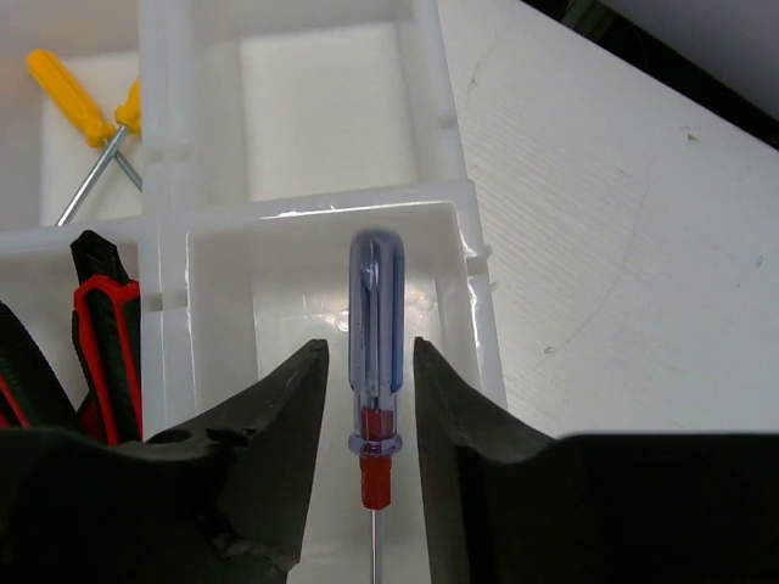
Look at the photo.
Query: How far does the blue screwdriver near x=375, y=316 sit to either side of the jaws (meters)? Format: JSON Count right as positive.
Result: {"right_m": 0.002}
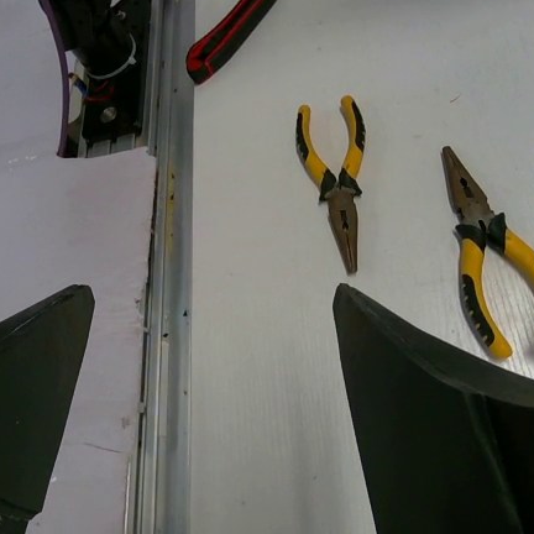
Query: How far does the pliers near x=333, y=181 sit to either side of the jaws (meters)? Format: JSON Positive means right.
Result: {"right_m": 0.087}
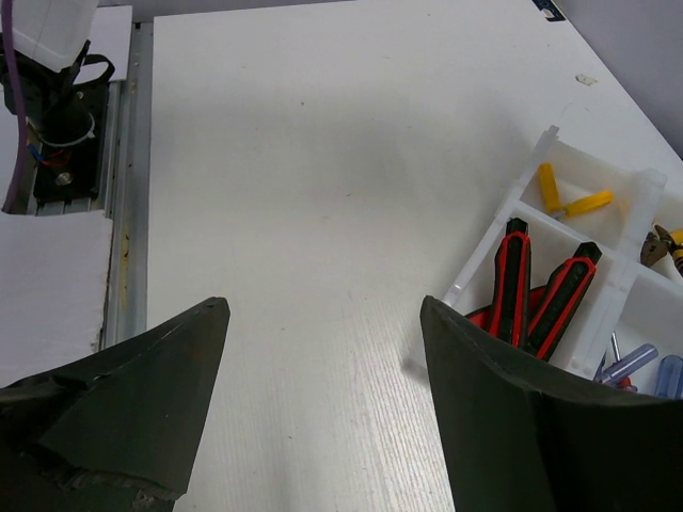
Query: How far does the knives near x=535, y=288 sit to either side of the jaws (meters)? Format: JSON Count right as positive.
Result: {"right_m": 0.203}
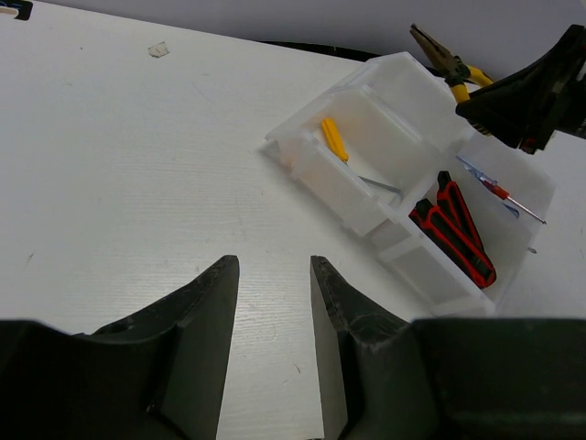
Query: How far does the small scrap near x=157, y=50 sit to either side of the jaws (meters)? Format: JSON Positive means right.
Result: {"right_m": -0.170}
